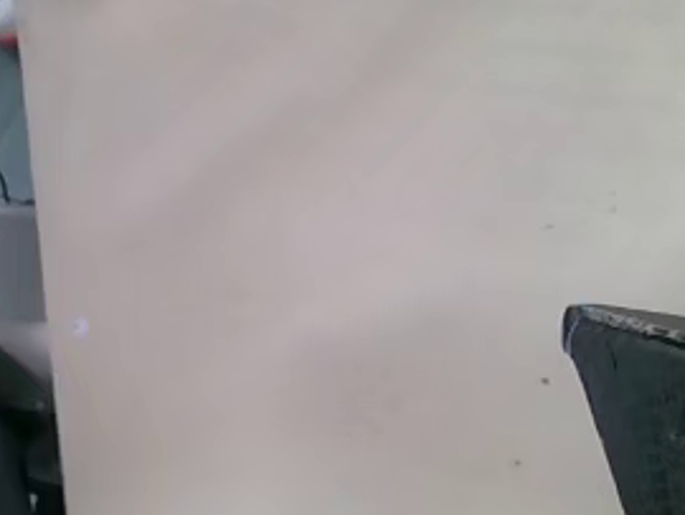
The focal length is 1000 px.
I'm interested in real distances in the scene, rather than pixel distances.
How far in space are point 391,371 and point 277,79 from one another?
81 millimetres

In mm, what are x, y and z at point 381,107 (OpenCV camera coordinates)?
(8, -32, 220)

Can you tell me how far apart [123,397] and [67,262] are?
0.138 feet

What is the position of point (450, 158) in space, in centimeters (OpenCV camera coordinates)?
(2.1, -2.0, 20.8)

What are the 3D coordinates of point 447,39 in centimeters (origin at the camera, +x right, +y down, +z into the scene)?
(2.2, -4.7, 22.2)

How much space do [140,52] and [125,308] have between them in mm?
75

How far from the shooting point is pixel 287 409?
0.193 metres

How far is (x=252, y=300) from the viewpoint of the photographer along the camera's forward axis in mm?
208

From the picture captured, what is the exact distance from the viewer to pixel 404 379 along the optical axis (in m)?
0.188

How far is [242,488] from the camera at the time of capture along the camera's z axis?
18.9cm

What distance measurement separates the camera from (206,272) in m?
0.216

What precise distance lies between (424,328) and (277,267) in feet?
0.118

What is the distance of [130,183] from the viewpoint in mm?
236

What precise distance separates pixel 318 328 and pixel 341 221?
2.4 centimetres

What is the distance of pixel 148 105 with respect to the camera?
0.246 meters

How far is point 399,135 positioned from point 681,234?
0.197 feet

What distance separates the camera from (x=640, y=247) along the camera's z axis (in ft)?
0.607

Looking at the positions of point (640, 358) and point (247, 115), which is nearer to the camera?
point (640, 358)

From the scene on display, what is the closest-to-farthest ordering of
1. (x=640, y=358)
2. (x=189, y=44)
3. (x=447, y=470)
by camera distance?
(x=640, y=358) → (x=447, y=470) → (x=189, y=44)

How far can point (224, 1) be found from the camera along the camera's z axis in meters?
0.253

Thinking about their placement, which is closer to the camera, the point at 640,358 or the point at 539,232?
the point at 640,358

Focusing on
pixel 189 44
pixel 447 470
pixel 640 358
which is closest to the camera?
pixel 640 358
